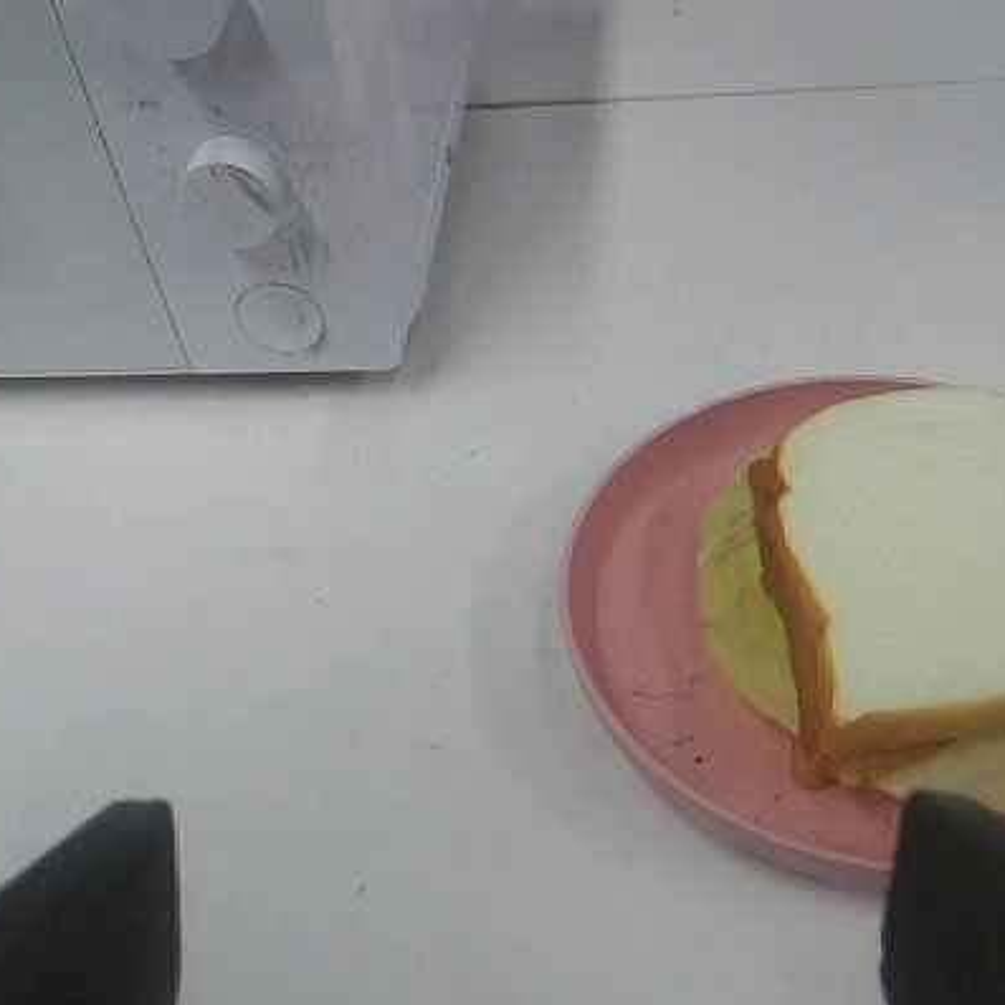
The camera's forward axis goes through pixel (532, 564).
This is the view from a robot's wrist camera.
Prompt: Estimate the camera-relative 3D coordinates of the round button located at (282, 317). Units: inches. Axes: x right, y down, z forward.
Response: (-4.0, -3.9, 20.5)

